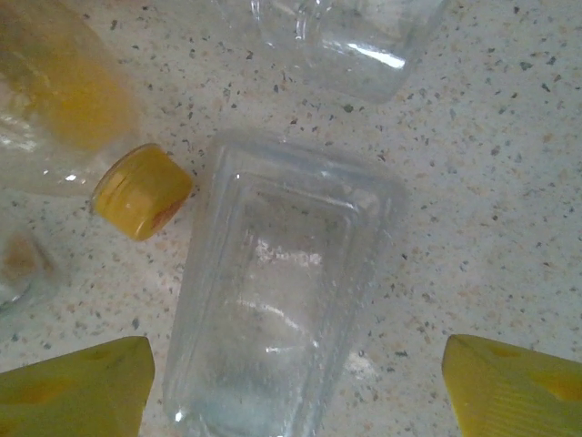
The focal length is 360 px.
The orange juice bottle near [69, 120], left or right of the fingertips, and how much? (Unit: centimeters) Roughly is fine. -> 7 centimeters left.
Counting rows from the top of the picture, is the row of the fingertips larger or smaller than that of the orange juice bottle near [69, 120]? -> Larger.
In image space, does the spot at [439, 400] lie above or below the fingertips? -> Below.
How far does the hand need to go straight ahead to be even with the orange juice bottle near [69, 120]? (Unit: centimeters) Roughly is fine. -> 4 centimeters.
